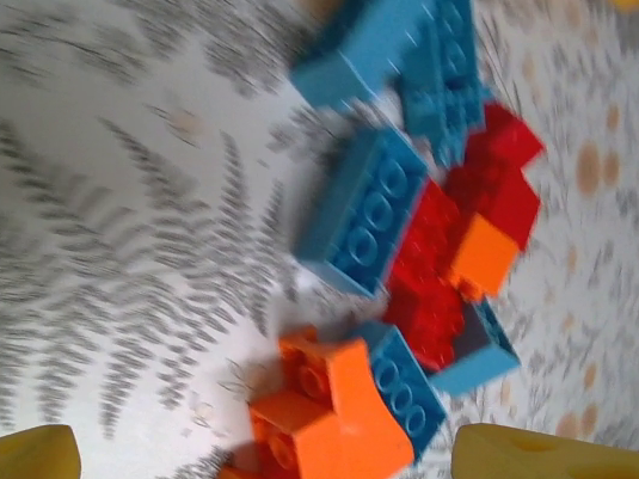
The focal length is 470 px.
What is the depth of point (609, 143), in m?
0.355
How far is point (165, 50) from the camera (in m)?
0.154
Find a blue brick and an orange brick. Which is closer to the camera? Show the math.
Blue brick: at (349, 245), depth ~ 17.9 cm
Orange brick: at (485, 255), depth ~ 21.5 cm
Depths: 17.9 < 21.5
Closer to the camera: blue brick
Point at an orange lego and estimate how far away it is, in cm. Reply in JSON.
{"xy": [331, 374], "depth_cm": 16.7}
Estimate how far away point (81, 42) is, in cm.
13.9
